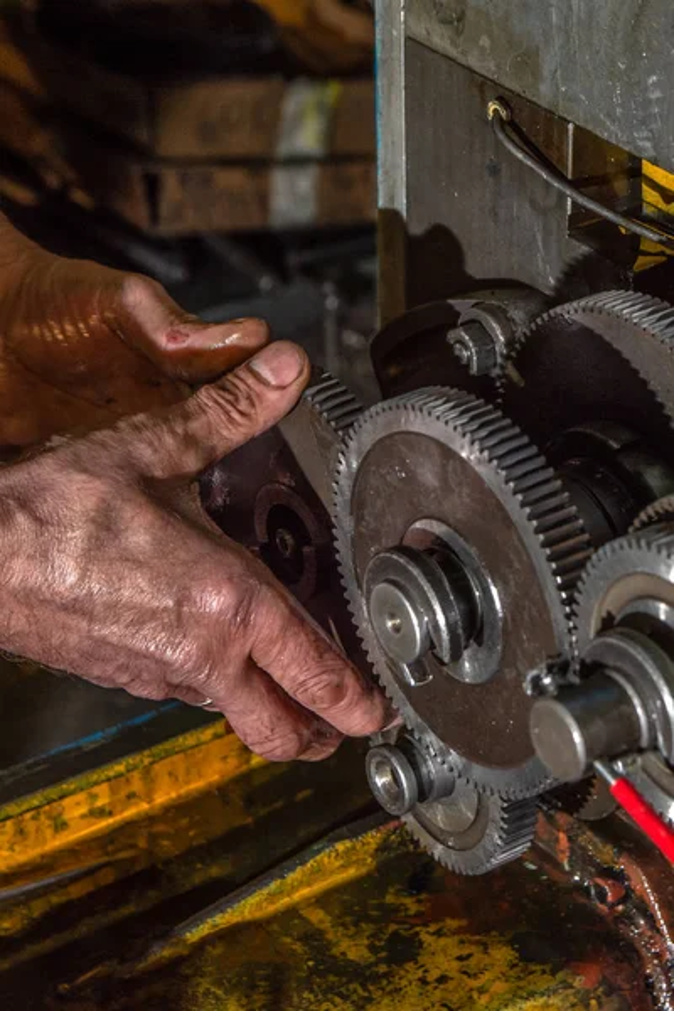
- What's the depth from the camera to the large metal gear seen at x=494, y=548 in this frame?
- ~83.3 cm
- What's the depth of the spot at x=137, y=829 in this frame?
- ~110.1 cm
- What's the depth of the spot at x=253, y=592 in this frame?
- ~91.1 cm
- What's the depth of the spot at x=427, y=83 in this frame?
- ~100.8 cm
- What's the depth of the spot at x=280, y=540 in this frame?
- ~98.8 cm
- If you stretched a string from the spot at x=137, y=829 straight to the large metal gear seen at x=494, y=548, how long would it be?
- ~34.9 cm
